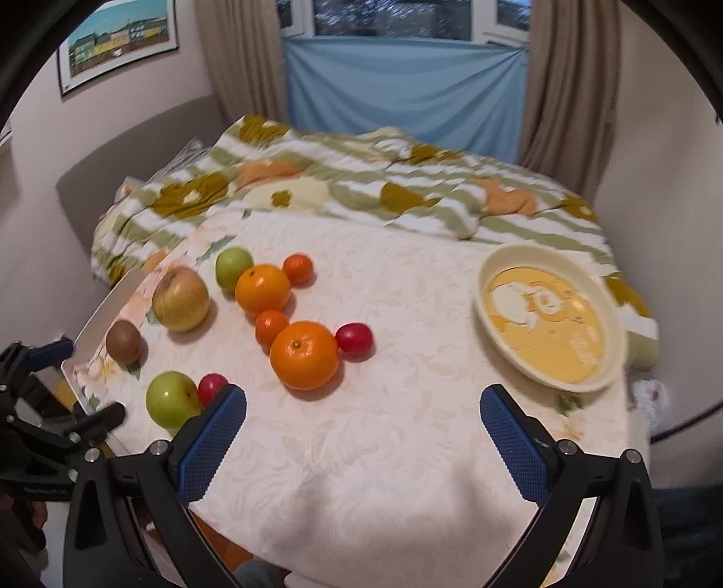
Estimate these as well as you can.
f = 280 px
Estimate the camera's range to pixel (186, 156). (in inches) 41.5 inches
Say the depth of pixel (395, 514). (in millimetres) 162 millimetres
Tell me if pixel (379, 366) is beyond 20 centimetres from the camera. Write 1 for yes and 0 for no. 1
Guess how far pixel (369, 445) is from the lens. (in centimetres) 19.9 centimetres
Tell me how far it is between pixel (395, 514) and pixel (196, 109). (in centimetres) 185.4 centimetres
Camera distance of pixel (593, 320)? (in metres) 0.250 metres
